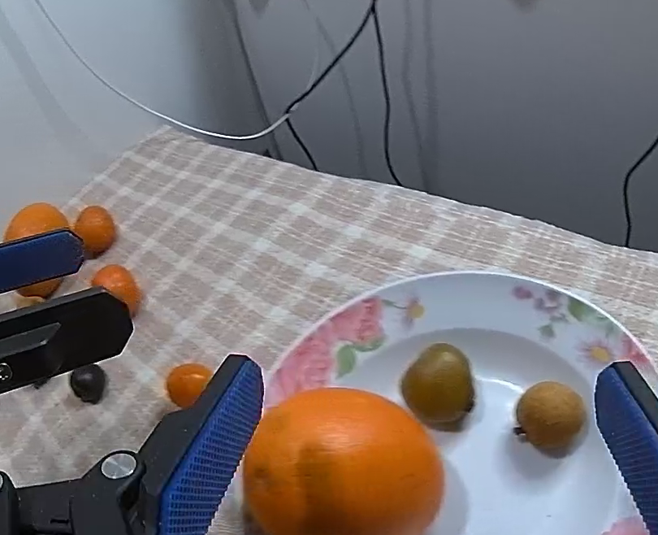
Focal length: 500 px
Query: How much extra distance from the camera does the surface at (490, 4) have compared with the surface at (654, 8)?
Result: Behind the surface at (654, 8), at a greater camera distance, sits the surface at (490, 4), by 88 mm.
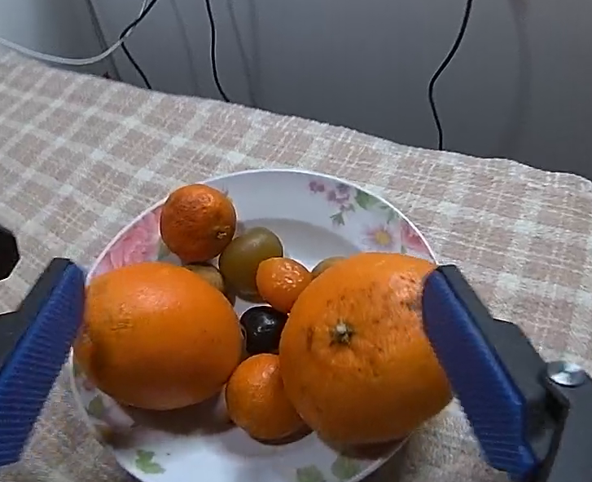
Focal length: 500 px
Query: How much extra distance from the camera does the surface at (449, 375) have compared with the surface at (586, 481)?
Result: Behind the surface at (586, 481), at a greater camera distance, sits the surface at (449, 375), by 47 mm.
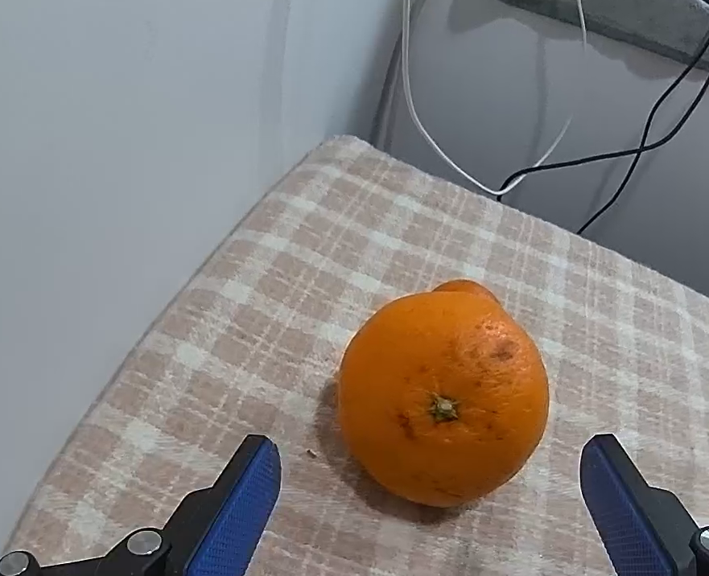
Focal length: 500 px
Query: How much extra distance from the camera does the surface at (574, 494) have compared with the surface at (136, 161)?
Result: Behind the surface at (136, 161), at a greater camera distance, sits the surface at (574, 494), by 28 mm.
